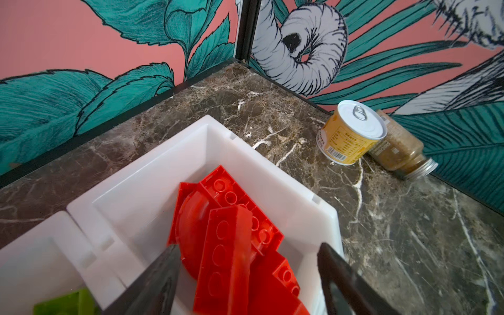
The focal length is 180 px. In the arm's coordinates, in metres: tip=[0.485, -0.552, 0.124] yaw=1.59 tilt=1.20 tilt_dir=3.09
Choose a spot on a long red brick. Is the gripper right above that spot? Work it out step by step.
Long red brick: pixel (226, 245)
Going straight down, the gripper lands at: (239, 265)
Error right in the picture ≈ -0.009 m
Error up in the picture ≈ 0.012 m
Picture right, in the arm's axes = (cos(yaw), sin(yaw)) = (cos(1.59), sin(1.59)) = (-0.019, 1.000)
Picture up, in the arm's axes = (-sin(yaw), cos(yaw)) = (-1.000, -0.019)
Move = error right * picture right + error up * picture up = -0.009 * (-0.019, 1.000) + 0.012 * (-1.000, -0.019) = (-0.012, -0.009) m
Goal = tip + move = (0.485, -0.552) + (-0.012, -0.009) = (0.473, -0.561) m
Distance to move = sqrt((-0.012)^2 + (-0.009)^2) = 0.015 m
Lined up (within 0.02 m)? 0.015 < 0.02, so yes
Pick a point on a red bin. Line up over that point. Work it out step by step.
Red bin: pixel (191, 130)
Going straight down, the gripper lands at: (239, 265)
Error right in the picture ≈ -0.049 m
Error up in the picture ≈ 0.092 m
Picture right, in the arm's axes = (cos(yaw), sin(yaw)) = (cos(1.59), sin(1.59)) = (-0.019, 1.000)
Picture up, in the arm's axes = (-sin(yaw), cos(yaw)) = (-1.000, -0.019)
Move = error right * picture right + error up * picture up = -0.049 * (-0.019, 1.000) + 0.092 * (-1.000, -0.019) = (-0.091, -0.051) m
Goal = tip + move = (0.485, -0.552) + (-0.091, -0.051) = (0.394, -0.603) m
Distance to move = sqrt((-0.091)^2 + (-0.051)^2) = 0.104 m
Already lined up (within 0.02 m)? 0.104 >= 0.02, so no
